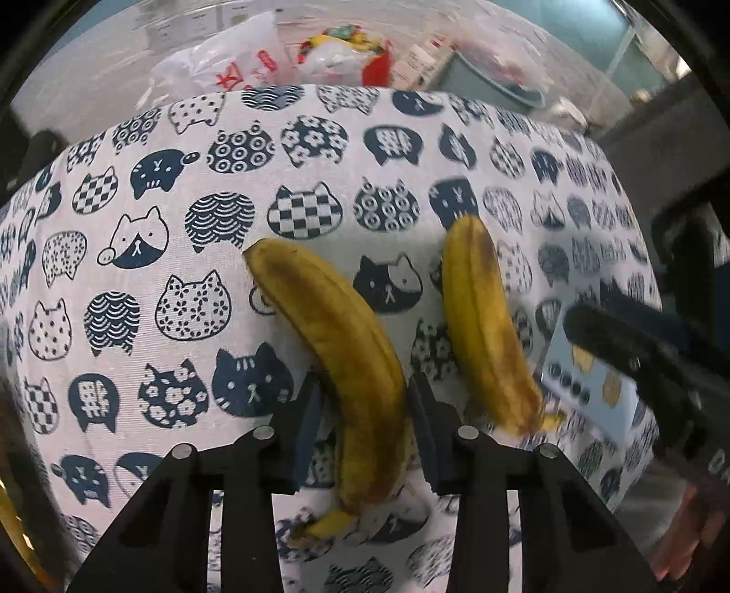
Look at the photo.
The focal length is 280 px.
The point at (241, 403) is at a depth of 4.7 in.
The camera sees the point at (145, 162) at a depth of 4.6 in.
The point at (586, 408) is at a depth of 6.1 in.
